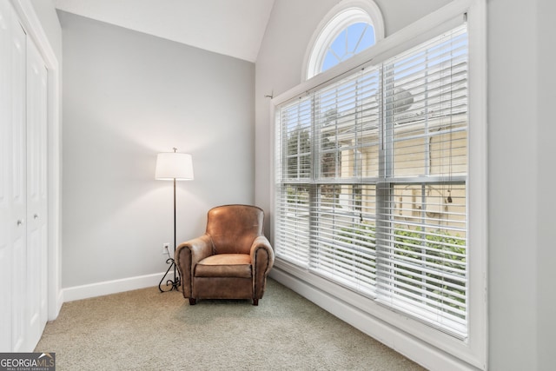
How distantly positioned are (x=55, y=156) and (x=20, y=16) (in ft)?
3.57

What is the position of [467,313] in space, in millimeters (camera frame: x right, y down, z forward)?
(1006, 677, 1510)

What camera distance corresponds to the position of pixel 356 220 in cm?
224

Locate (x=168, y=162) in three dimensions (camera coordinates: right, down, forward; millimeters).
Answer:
(-1099, -226, 2850)

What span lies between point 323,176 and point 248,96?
1733 millimetres

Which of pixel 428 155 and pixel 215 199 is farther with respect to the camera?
pixel 215 199

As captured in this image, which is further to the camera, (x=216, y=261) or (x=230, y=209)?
(x=230, y=209)

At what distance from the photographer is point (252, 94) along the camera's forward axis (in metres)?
3.74

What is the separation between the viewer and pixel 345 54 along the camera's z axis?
2494 millimetres

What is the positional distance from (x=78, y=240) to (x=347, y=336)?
259cm

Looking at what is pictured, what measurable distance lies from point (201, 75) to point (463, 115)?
9.27 feet

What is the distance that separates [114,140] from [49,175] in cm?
73

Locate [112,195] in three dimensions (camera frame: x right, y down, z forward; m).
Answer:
(-1.69, 0.11, 2.91)

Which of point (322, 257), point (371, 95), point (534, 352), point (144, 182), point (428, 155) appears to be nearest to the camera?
point (534, 352)

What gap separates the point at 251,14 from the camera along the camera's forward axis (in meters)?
3.34

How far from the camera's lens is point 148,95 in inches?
121

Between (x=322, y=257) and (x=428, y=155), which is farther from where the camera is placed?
(x=322, y=257)

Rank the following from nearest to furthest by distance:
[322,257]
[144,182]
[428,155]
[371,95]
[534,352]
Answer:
[534,352] → [428,155] → [371,95] → [322,257] → [144,182]

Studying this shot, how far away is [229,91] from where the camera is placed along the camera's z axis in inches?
141

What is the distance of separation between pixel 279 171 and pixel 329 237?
3.47ft

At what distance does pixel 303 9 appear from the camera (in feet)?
9.25

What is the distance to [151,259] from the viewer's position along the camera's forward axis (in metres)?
3.13

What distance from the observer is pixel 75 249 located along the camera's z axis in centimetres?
275
